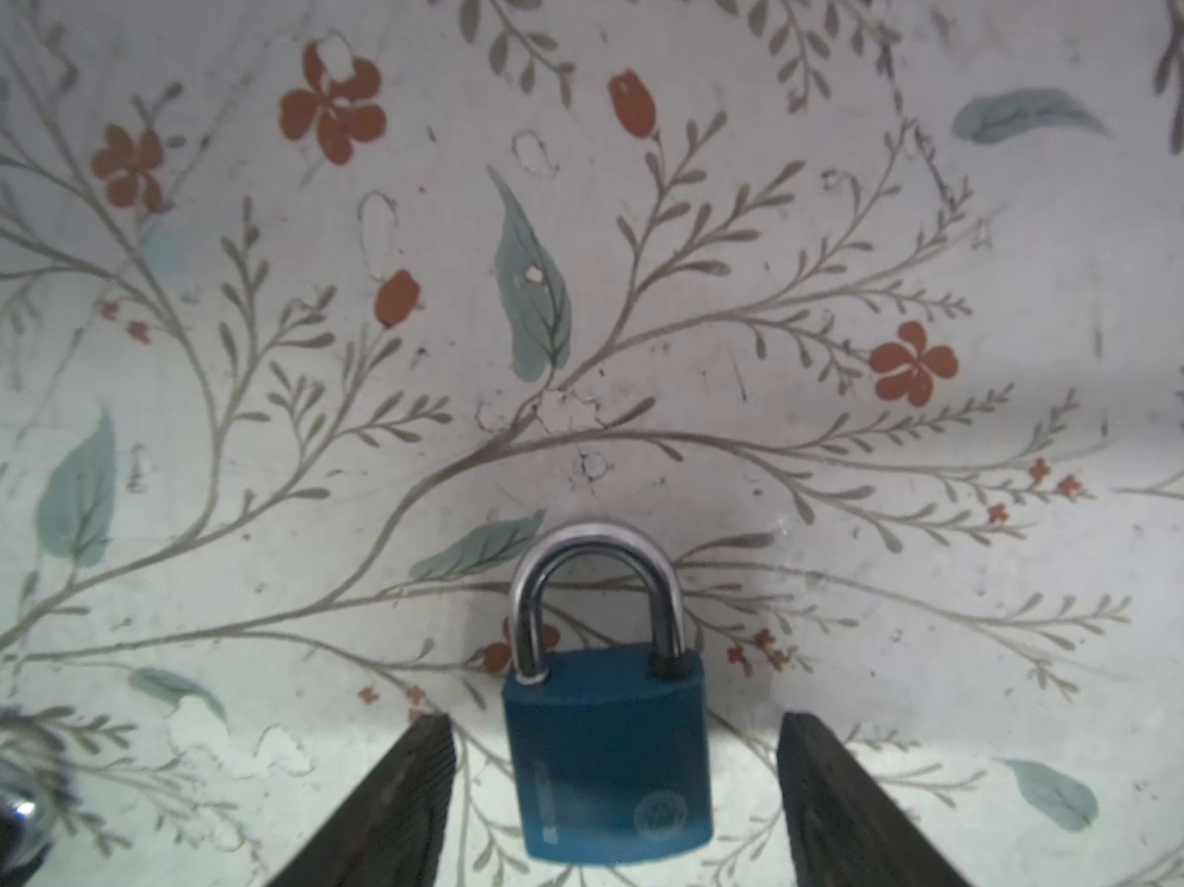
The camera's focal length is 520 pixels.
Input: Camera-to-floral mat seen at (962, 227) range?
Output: 8.6 cm
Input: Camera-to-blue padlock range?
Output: 9.4 cm
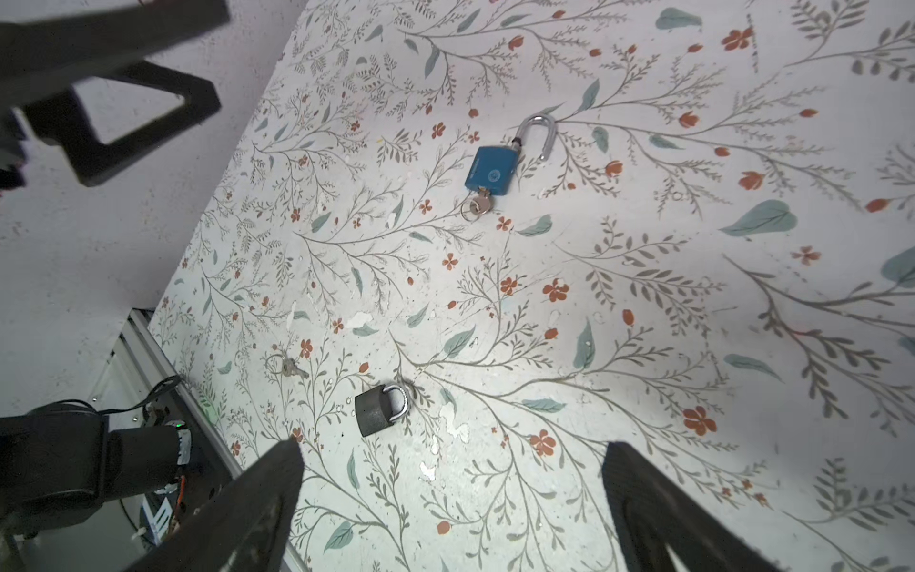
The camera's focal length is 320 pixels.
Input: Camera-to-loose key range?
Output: 33.4 cm
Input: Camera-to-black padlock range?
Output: 25.8 cm
